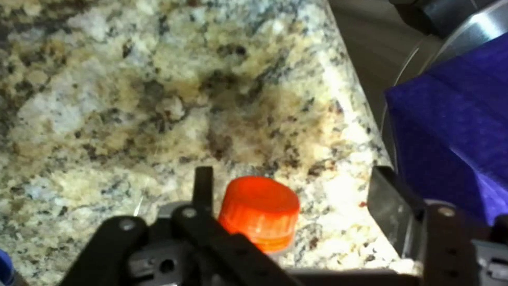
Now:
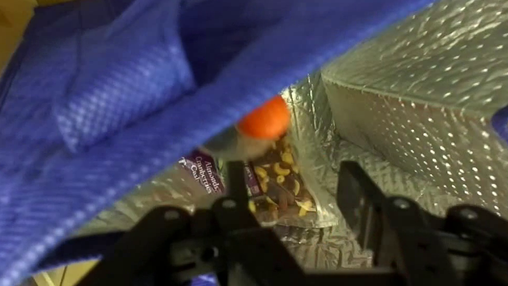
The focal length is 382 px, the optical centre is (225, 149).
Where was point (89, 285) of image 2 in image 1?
on the gripper
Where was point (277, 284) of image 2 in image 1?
on the gripper
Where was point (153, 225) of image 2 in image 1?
on the gripper
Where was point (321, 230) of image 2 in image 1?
out of view
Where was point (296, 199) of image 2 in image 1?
out of view
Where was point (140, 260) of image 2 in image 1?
on the gripper
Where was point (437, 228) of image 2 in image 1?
on the gripper
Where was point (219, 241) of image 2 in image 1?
on the gripper
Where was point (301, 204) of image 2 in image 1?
out of view
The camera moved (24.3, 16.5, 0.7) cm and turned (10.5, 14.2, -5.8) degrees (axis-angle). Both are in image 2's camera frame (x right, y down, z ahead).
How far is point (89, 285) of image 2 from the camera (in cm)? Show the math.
Match in image 1: it moves with the camera, so can't triangulate
Depth by eye ≈ 8.8 cm
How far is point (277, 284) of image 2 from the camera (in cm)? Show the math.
Match in image 1: it moves with the camera, so can't triangulate
Depth by eye ≈ 8.2 cm
